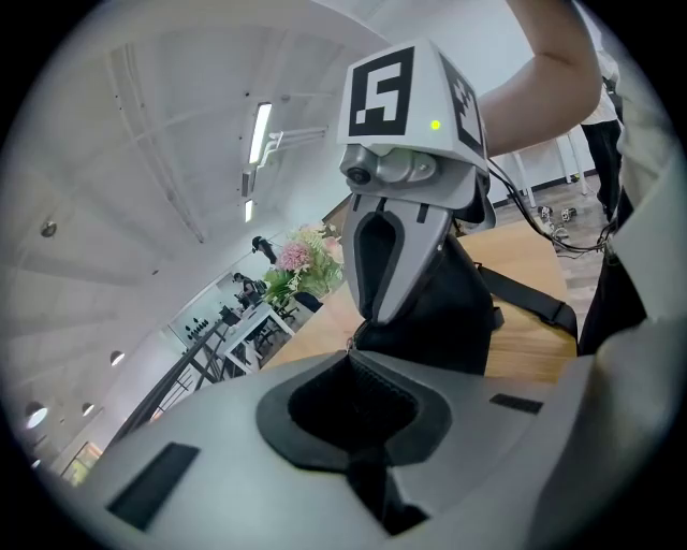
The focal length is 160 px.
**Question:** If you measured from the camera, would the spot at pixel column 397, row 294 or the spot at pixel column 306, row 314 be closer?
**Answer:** The spot at pixel column 397, row 294

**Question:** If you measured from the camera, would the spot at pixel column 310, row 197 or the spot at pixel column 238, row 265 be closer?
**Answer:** The spot at pixel column 310, row 197

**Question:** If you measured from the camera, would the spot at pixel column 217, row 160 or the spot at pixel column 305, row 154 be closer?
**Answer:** The spot at pixel column 217, row 160

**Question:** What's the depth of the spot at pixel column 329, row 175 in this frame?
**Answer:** Roughly 3.36 meters

